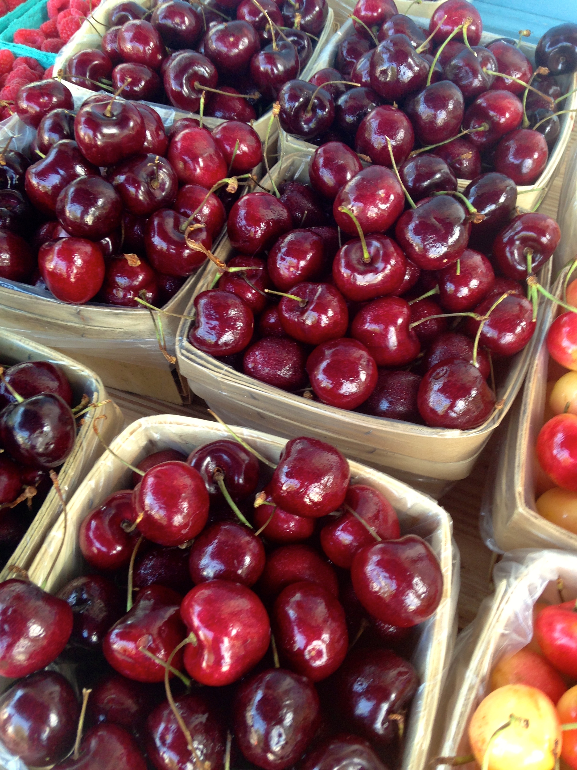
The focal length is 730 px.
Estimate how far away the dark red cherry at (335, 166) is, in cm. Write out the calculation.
Edge pixels: (350, 148), (313, 187)
Real size ≈ 2.4 cm
Size in pixels = sqrt((350 - 313)^2 + (187 - 148)^2) = 54 px
Depth = focal length * real size / size in pixels = 730 * 2.4 / 54 = 32.4 cm
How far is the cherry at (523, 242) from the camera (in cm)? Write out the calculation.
Edge pixels: (552, 219), (502, 271)
Real size ≈ 2.8 cm
Size in pixels = sqrt((552 - 502)^2 + (271 - 219)^2) = 72 px
Depth = focal length * real size / size in pixels = 730 * 2.8 / 72 = 28.4 cm
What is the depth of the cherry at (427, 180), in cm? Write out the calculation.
Edge pixels: (402, 182), (451, 169)
Real size ≈ 2.2 cm
Size in pixels = sqrt((451 - 402)^2 + (182 - 169)^2) = 51 px
Depth = focal length * real size / size in pixels = 730 * 2.2 / 51 = 31.5 cm
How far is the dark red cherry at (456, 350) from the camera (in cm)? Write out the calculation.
Edge pixels: (423, 358), (489, 365)
Real size ≈ 2.5 cm
Size in pixels = sqrt((489 - 423)^2 + (365 - 358)^2) = 66 px
Depth = focal length * real size / size in pixels = 730 * 2.5 / 66 = 27.7 cm
